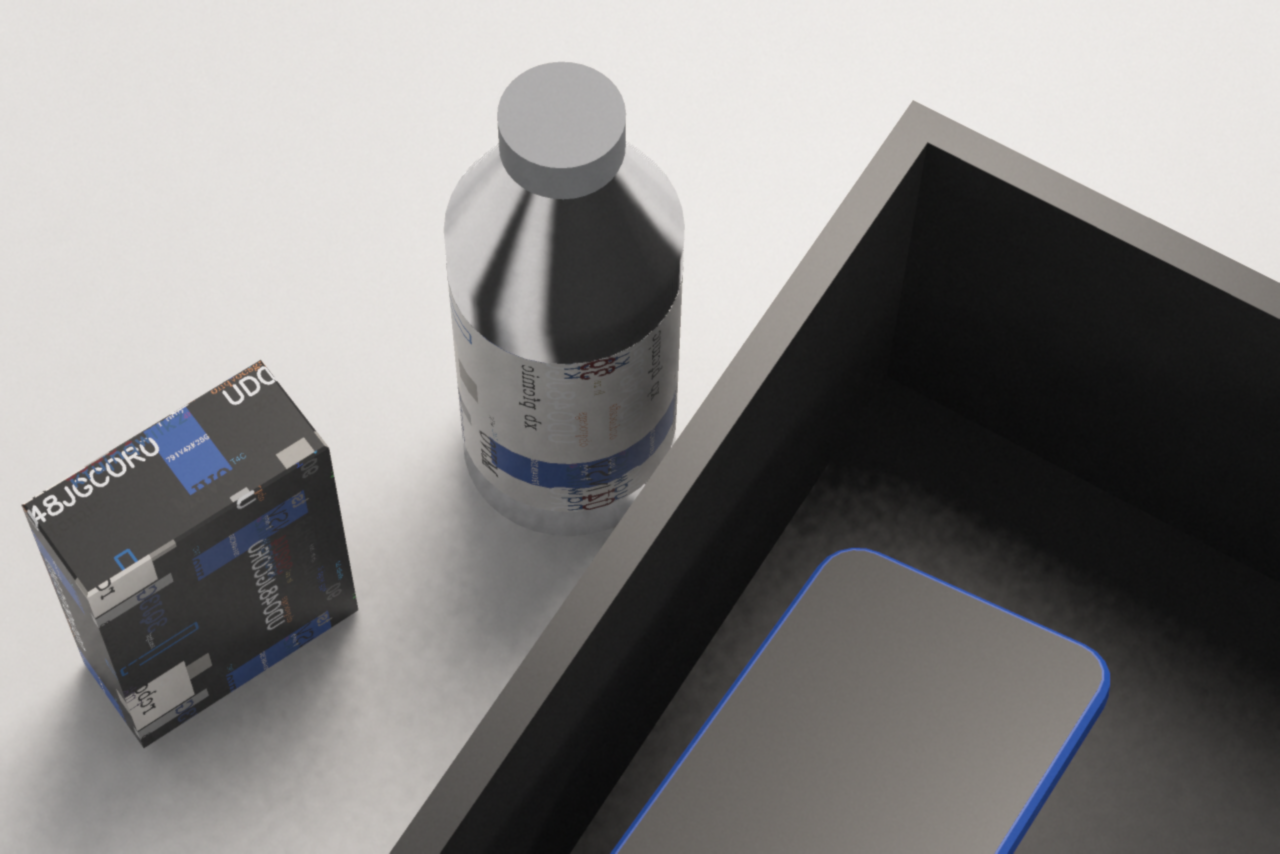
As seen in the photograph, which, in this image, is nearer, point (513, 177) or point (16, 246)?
point (513, 177)

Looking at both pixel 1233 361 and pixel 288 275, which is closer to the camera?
pixel 1233 361

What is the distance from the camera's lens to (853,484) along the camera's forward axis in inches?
31.11

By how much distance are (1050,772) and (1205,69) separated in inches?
11.59

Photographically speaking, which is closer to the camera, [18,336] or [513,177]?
[513,177]

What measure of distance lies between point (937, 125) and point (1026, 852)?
7.49 inches

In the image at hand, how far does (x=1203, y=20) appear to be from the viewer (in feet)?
2.86

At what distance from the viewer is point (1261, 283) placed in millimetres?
686

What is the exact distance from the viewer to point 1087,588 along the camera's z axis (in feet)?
2.54

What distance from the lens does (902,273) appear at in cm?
75.6

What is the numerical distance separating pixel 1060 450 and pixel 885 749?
158 mm

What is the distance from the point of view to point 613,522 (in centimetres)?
78.4

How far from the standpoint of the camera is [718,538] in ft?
2.33

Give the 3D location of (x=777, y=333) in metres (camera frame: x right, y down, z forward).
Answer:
(0.033, -0.022, 0.677)

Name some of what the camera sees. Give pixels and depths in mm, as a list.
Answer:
- bottle (565, 306): 684 mm

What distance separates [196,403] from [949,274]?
200mm

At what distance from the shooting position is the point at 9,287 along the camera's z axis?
82.1 centimetres

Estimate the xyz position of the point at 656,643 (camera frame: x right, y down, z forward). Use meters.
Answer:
(0.004, 0.054, 0.707)
